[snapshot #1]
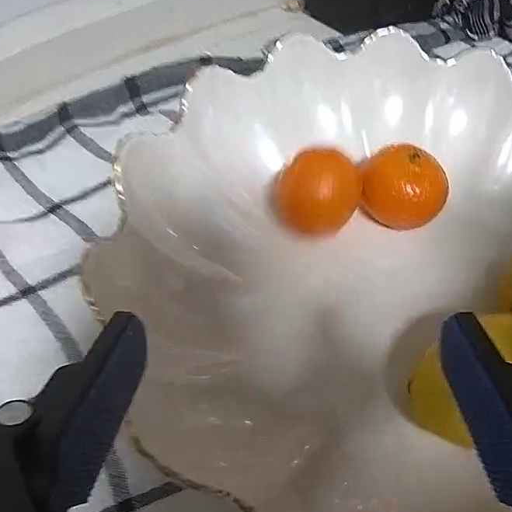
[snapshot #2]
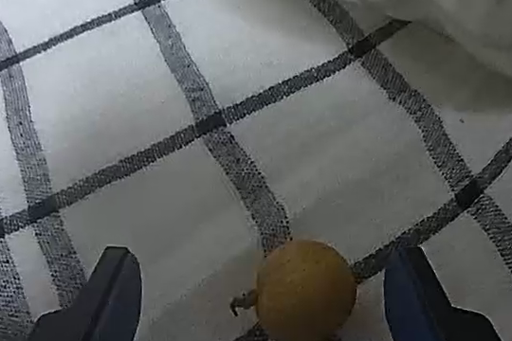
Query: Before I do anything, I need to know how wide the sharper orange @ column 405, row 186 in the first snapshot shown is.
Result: My estimate is 1.8 in.
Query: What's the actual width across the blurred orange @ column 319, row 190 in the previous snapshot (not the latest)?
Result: Around 1.8 in across.
